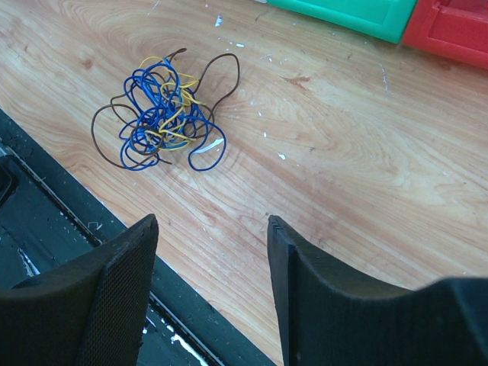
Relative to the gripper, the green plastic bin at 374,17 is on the right.
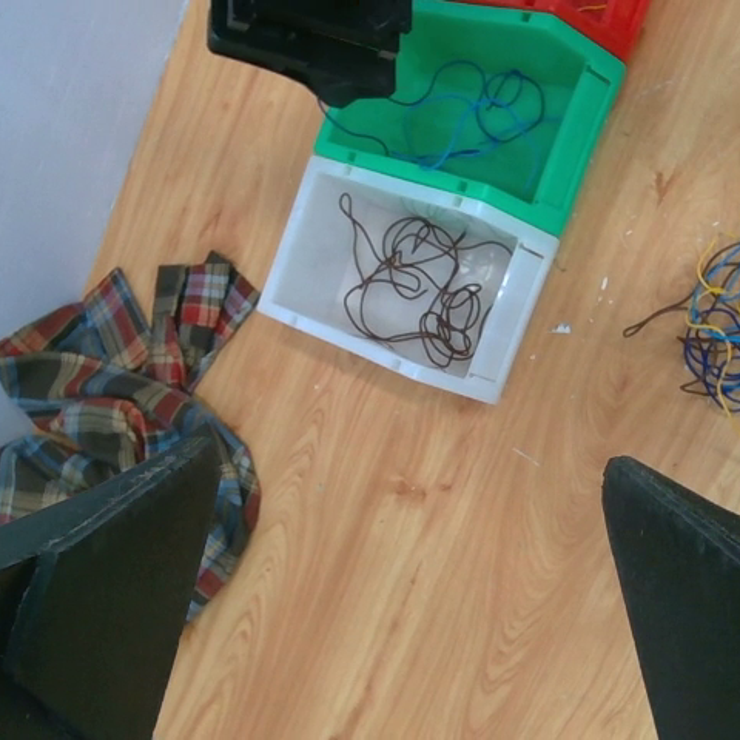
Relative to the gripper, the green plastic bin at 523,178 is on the right.
